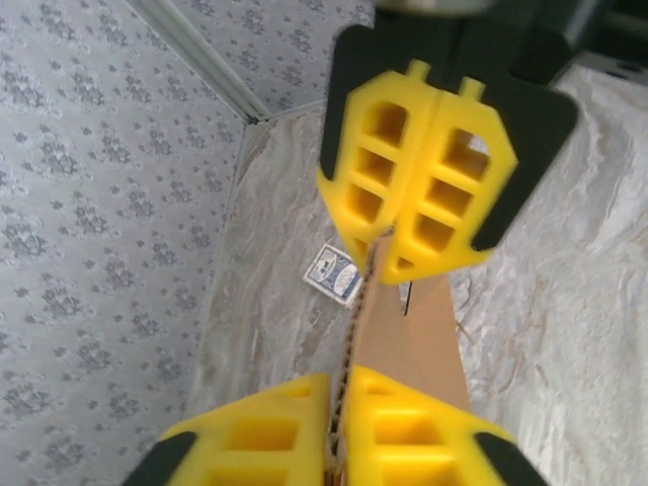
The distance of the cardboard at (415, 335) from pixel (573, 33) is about 21 cm.
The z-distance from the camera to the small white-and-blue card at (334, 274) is 58 cm.
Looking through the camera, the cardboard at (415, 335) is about 25 cm away.
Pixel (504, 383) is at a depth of 44 cm.
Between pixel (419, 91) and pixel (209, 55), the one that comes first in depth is pixel (419, 91).
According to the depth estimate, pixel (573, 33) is 7 cm from the camera.
